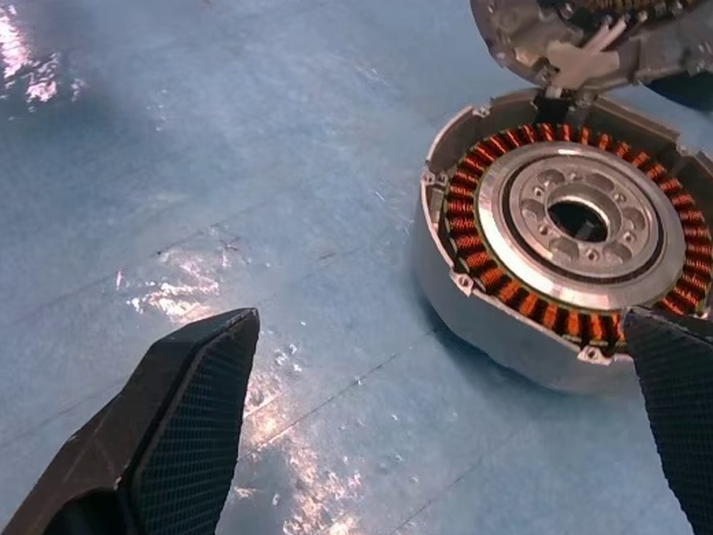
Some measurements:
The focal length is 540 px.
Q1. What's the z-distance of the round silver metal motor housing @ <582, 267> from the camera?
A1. I'd say 14.9 cm.

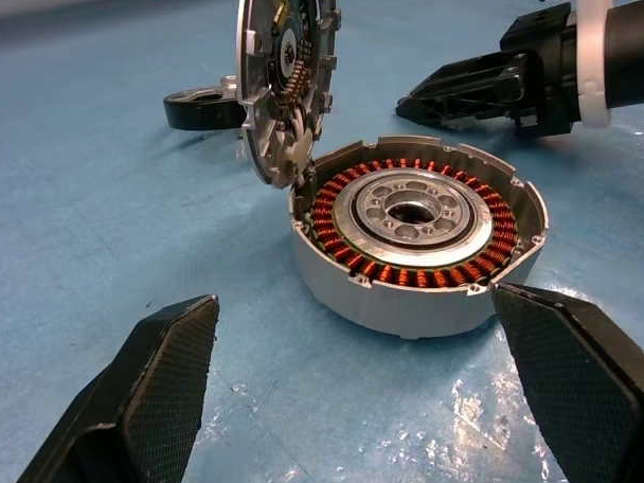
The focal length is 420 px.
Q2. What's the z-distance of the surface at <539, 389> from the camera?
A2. I'd say 8.5 cm.

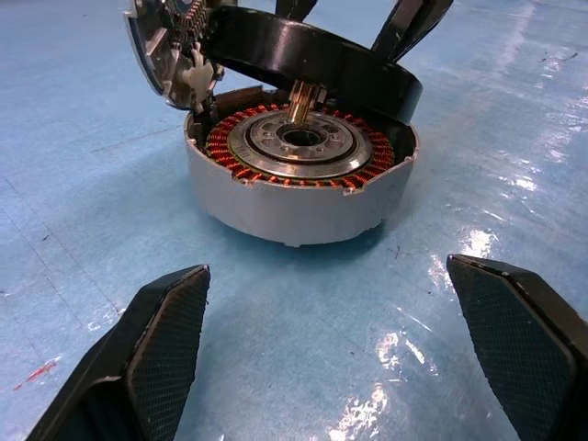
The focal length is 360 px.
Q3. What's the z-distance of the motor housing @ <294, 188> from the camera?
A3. I'd say 11.2 cm.

